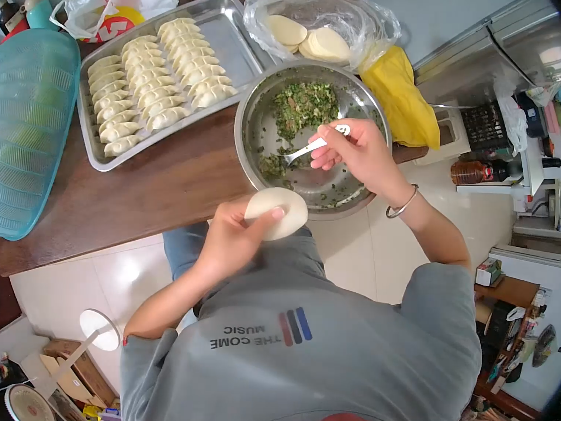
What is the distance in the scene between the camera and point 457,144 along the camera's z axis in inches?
33.35

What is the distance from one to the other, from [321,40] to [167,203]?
387 millimetres

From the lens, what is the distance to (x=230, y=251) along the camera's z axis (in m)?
0.25

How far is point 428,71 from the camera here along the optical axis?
348 mm

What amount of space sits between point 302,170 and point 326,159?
0.225 ft

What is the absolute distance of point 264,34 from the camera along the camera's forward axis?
0.27 meters

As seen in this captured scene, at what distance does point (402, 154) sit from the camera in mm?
402

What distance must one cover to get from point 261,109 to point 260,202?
0.15 m

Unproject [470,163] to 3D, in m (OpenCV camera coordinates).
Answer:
(1.271, -0.288, 1.083)

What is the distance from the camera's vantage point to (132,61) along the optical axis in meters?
0.26

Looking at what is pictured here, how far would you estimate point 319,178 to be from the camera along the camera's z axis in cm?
35.5

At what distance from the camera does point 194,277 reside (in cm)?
26.0

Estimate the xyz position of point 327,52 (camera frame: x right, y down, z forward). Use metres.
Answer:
(0.089, -0.280, 0.328)

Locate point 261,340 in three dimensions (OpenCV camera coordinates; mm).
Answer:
(-18, 140, 216)

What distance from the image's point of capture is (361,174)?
10.01 inches

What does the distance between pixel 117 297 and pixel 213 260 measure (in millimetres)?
1212

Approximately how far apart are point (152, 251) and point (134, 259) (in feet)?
0.39

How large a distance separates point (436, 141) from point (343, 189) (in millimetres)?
240
